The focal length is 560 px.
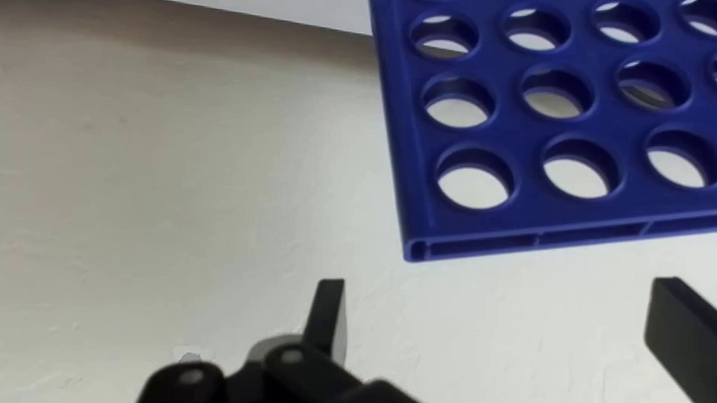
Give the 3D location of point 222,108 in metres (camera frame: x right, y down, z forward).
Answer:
(-0.091, -0.063, 0.392)

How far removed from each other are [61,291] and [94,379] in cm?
5.3

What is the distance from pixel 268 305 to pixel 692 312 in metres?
0.253

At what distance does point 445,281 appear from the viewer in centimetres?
38.0

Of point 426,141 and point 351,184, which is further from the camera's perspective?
point 351,184

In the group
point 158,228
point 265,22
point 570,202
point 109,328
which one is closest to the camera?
point 570,202

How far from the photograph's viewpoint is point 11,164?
34.2cm

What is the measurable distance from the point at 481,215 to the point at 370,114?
10.08 inches

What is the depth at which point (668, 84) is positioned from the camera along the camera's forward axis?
19.8 centimetres

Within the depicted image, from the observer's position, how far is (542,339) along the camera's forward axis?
1.253 ft

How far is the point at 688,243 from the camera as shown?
451 millimetres

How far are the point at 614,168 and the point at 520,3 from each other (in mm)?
76

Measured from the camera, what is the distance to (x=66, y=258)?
12.83 inches

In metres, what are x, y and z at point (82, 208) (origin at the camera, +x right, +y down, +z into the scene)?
(-0.160, 0.005, 0.340)

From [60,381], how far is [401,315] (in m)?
0.192

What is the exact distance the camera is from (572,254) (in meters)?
0.416

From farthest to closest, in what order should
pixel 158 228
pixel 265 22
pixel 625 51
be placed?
1. pixel 265 22
2. pixel 158 228
3. pixel 625 51

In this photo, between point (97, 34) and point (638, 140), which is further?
point (97, 34)

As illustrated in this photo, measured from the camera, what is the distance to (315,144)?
0.397m

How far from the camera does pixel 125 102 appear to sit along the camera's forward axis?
0.376m

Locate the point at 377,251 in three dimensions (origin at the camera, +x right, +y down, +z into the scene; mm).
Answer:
(13, 33, 374)

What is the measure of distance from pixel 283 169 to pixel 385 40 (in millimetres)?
189

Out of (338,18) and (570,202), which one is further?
(338,18)
